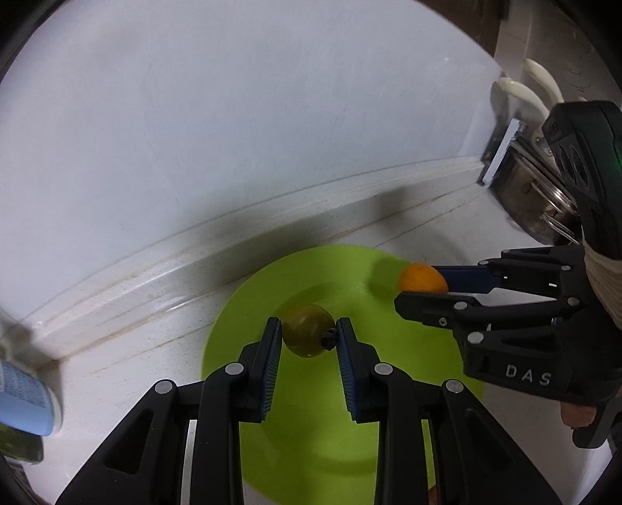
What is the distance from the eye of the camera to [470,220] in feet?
0.990

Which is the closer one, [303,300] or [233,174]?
[233,174]

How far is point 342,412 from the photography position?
14.6 cm

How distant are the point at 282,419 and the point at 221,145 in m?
0.184

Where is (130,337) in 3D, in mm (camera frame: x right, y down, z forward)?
(-160, 66, 165)

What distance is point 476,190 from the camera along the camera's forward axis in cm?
36.5

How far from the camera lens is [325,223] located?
0.735 feet

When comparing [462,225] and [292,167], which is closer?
[292,167]

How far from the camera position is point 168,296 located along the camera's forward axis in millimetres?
175

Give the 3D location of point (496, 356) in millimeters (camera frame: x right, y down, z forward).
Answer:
(67, 33, 61)

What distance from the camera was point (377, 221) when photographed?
0.894ft

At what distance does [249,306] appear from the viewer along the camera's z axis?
0.575 feet

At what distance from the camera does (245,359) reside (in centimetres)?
8.3

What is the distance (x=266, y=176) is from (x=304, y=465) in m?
0.206

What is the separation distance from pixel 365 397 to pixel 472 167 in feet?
1.442

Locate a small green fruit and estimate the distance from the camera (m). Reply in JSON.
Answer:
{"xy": [307, 336], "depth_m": 0.107}

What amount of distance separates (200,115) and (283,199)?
0.100 meters

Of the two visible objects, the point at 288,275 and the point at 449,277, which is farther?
the point at 288,275
